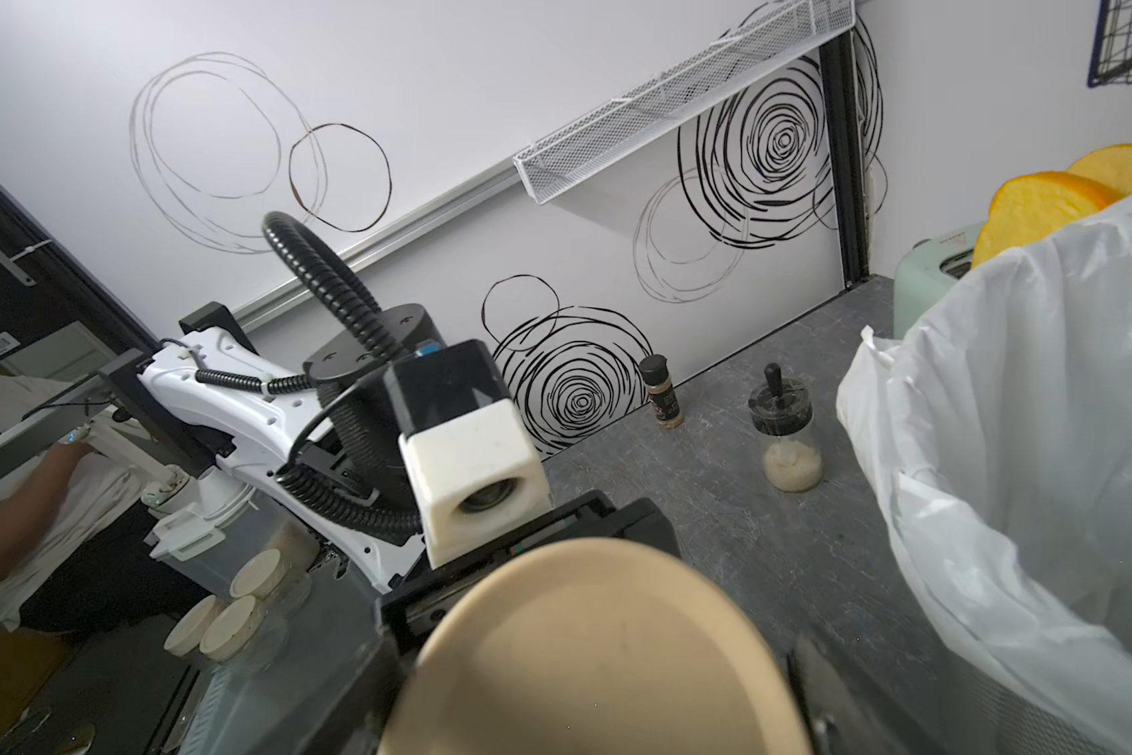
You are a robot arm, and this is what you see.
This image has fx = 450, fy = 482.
Before the grasp: does the jar @ column 777, row 403 fit within a 0.02 m grip aperture? True or false? -> false
I need the length of the jar @ column 777, row 403. Answer in m. -> 0.149
Which one is more distant from the lens: the jar @ column 777, row 403 or the small black-capped bottle? -> small black-capped bottle
